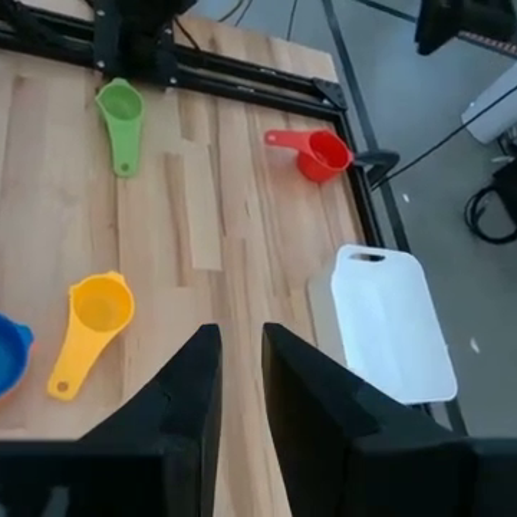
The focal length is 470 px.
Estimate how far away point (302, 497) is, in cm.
8.0
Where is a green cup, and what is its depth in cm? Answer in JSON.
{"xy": [121, 102], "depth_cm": 63.1}
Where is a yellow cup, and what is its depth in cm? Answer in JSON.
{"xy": [101, 302], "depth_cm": 49.8}
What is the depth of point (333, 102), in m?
0.815
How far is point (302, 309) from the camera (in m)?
0.620
